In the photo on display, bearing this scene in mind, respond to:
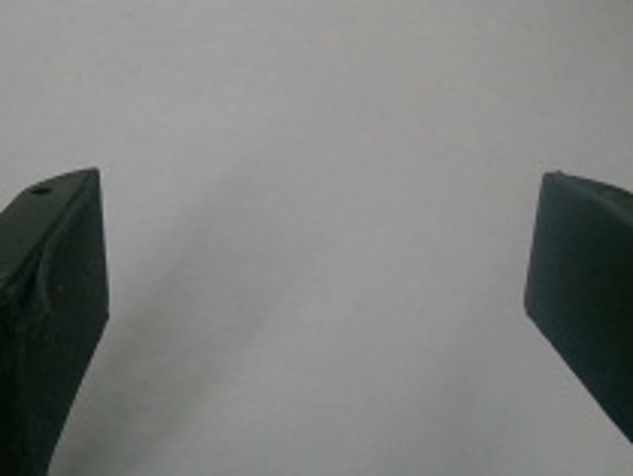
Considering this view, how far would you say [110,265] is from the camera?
5.66 inches

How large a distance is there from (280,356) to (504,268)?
72 mm

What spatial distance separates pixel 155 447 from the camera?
5.23 inches

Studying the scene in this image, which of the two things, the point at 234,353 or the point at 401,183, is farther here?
the point at 401,183

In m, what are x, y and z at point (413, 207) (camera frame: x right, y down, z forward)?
(0.026, -0.008, 0.184)

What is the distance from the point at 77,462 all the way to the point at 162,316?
1.35 inches

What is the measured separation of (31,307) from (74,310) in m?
0.014

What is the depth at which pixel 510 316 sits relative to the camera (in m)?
0.182

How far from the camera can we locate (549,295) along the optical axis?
10.9 cm

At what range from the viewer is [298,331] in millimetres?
155

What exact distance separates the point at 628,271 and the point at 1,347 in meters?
0.076

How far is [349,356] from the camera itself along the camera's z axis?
15.8 cm

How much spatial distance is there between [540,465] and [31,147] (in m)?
0.143

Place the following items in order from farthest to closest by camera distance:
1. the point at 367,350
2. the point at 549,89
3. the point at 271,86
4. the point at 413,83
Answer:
the point at 549,89 > the point at 413,83 > the point at 271,86 > the point at 367,350

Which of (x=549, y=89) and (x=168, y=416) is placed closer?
(x=168, y=416)

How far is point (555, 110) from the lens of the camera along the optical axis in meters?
0.224

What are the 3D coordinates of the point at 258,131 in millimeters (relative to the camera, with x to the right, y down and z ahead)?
(-16, -28, 174)

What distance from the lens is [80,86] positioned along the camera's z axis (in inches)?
6.24

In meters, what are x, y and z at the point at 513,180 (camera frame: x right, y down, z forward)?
(0.058, -0.017, 0.203)

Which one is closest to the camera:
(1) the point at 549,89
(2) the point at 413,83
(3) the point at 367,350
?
(3) the point at 367,350

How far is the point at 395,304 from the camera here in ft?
0.555

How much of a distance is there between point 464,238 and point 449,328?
0.028 m
